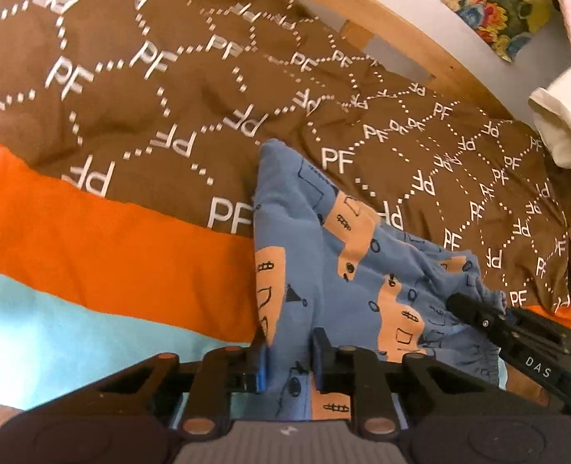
(1) Could you check if pixel (237, 139) is closer to the camera than 0.33 m? Format: JSON
Solution: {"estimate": true}
(2) What depth does the camera see pixel (454, 211) at? (in metres) Format: JSON
Solution: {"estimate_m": 0.319}
(3) Find the depth of pixel (283, 48). (in metres) Format: JSON
Solution: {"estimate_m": 0.330}
(4) I'd like to know the distance between pixel (283, 48) and pixel (449, 156). (in metres) Format: JSON
Solution: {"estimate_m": 0.278}
